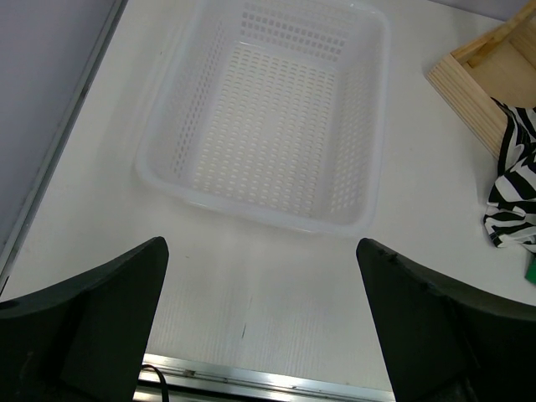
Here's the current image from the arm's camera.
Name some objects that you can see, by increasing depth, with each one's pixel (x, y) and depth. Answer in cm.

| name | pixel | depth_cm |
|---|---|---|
| black and white striped cloth | [510, 216] | 48.3 |
| white plastic basket | [268, 111] | 49.7 |
| wooden box | [500, 64] | 61.0 |

